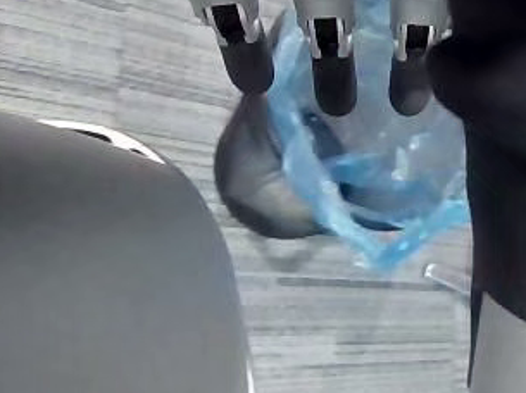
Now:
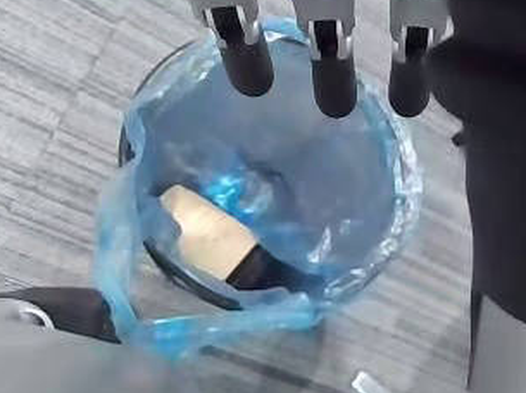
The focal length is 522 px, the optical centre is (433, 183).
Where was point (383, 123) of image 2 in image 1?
hidden
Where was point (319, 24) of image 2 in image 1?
on the gripper
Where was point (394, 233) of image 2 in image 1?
hidden
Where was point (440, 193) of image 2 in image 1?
hidden
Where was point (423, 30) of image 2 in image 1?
on the gripper
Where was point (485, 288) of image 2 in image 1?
on the gripper
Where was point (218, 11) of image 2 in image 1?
on the gripper
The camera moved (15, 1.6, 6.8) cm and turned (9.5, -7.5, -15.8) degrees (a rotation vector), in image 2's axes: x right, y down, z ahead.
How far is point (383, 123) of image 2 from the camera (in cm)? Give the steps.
Match in image 1: hidden, so can't triangulate
Depth ≈ 50.4 cm
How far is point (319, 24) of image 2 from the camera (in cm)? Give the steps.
Match in image 1: it moves with the camera, so can't triangulate
Depth ≈ 15.9 cm
